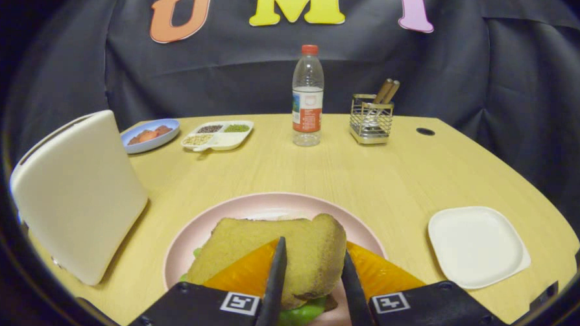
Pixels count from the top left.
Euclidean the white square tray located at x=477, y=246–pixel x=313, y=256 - 22.5 cm
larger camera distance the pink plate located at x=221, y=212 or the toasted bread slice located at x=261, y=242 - The pink plate
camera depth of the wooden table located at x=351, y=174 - 33.8 cm
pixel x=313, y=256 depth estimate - 11.4 cm
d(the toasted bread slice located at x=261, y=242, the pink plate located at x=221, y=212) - 11.5 cm
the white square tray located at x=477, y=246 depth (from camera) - 15.6 cm
